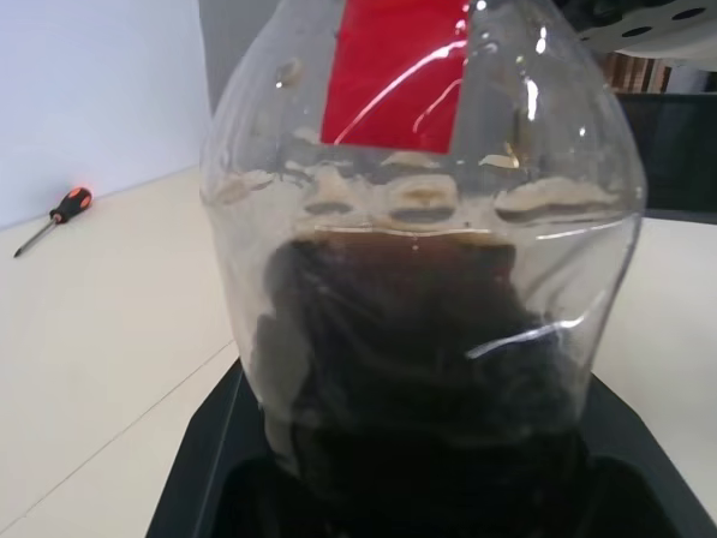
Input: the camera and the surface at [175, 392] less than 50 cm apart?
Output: Yes.
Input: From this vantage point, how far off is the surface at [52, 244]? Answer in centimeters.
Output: It's 49.2 cm away.
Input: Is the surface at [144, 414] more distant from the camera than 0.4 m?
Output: No.
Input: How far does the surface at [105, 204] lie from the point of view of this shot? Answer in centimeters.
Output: I'd say 60.1 cm.
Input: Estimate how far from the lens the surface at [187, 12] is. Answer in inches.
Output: Its depth is about 27.1 in.
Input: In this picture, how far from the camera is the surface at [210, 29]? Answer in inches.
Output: I'd estimate 28.4 in.
